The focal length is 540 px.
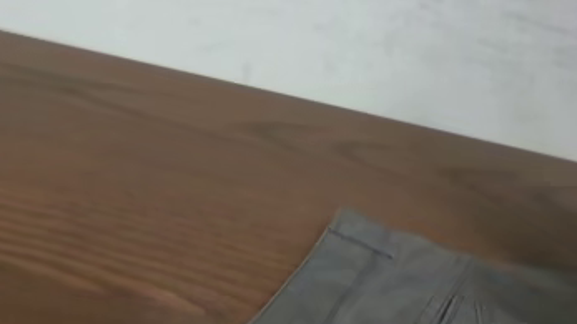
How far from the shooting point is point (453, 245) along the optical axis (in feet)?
1.427

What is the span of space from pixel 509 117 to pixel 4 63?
1.754ft

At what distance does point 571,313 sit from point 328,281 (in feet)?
0.599

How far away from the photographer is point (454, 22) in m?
0.556

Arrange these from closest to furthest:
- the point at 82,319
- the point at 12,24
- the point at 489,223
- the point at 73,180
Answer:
the point at 82,319, the point at 73,180, the point at 489,223, the point at 12,24

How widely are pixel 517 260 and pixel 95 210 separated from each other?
1.077 ft

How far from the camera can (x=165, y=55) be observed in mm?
585

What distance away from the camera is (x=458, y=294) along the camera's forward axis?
1.260ft

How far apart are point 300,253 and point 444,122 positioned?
0.991 feet

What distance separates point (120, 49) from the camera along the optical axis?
582 mm

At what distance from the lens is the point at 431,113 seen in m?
0.608

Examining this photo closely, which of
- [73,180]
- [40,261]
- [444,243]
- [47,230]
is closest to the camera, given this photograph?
[40,261]

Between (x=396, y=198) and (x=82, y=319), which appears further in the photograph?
(x=396, y=198)

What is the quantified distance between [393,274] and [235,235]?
116mm

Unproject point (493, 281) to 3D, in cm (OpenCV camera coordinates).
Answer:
(15.2, 8.9, 40.6)

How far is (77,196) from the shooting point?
380mm

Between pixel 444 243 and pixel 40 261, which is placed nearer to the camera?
pixel 40 261

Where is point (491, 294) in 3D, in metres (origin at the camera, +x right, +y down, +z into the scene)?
(0.146, 0.096, 0.393)

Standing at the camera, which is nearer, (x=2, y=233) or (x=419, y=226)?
(x=2, y=233)

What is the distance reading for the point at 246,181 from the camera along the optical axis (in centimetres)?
44.6

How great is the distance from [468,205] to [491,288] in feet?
0.358

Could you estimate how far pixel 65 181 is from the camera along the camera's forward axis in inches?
15.44

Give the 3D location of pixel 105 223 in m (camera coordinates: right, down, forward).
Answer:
(-0.125, 0.042, 0.363)
